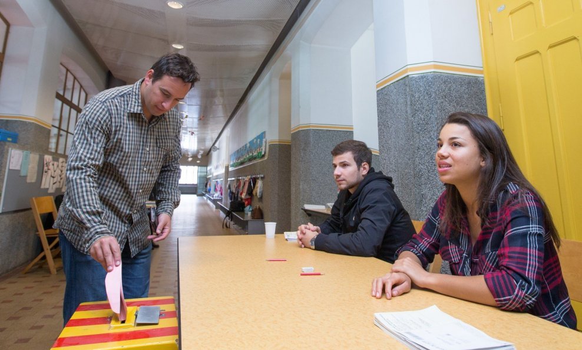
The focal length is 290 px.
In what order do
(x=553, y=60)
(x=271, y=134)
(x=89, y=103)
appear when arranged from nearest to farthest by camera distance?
(x=89, y=103) < (x=553, y=60) < (x=271, y=134)

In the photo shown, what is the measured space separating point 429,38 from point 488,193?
162cm

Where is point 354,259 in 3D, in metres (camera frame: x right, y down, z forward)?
(0.28, 0.37, 1.30)

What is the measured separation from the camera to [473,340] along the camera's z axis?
571mm

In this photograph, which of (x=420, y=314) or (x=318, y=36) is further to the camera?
(x=318, y=36)

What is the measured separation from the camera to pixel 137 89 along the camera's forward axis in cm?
130

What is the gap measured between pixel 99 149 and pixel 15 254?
3685mm

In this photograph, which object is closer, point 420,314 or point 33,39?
point 420,314

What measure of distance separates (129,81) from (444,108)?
23.7 ft

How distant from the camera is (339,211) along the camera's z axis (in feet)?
6.40

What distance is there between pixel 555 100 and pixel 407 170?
883 millimetres

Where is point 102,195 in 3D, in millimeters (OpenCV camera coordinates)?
(-782, 86, 1225)

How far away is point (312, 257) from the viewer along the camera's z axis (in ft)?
4.41

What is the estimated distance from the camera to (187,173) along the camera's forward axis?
2739 cm

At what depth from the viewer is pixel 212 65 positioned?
5.98m

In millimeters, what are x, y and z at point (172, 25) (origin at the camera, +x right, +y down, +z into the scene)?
(-1779, -2245, 4441)

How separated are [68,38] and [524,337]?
6.12m

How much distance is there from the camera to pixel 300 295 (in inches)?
33.0

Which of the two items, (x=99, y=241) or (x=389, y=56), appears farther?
(x=389, y=56)

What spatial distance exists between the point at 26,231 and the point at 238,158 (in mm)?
5538

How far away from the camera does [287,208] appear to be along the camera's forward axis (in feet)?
17.9

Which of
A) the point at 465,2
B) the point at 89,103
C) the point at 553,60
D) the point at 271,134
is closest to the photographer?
the point at 89,103

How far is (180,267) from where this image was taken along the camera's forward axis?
1143mm
